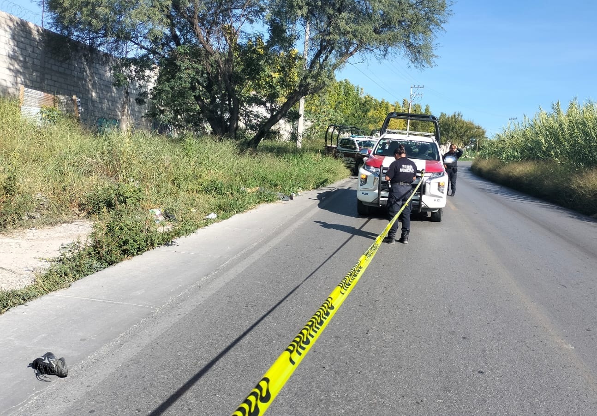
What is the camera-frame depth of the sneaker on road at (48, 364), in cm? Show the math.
Edge pixels: (28, 366), (67, 366)
Actual span parallel to the image plane ≈ 28.1 cm
Span in the image = 67 - 28 = 39 px
Focal length ≈ 500 px
Depth = focal length · actual span / span in the image = 500 · 28.1 / 39 = 360.3 cm
